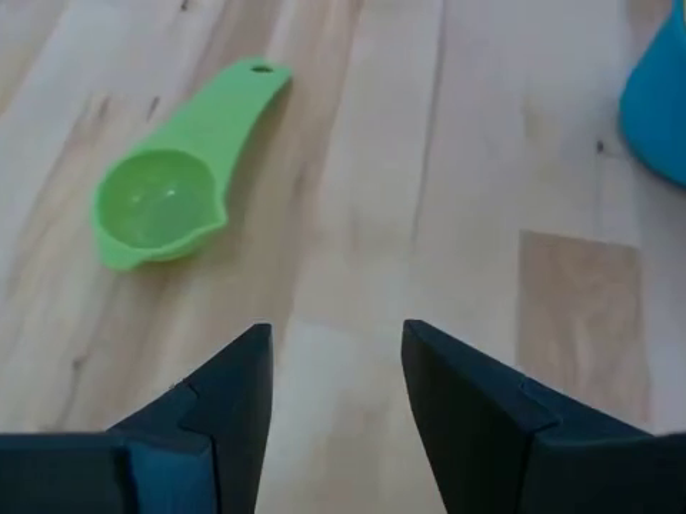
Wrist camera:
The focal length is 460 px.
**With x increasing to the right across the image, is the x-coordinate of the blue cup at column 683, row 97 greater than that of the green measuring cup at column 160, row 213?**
yes

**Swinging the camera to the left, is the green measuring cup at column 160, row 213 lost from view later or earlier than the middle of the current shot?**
later

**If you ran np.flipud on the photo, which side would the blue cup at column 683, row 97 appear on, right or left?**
right

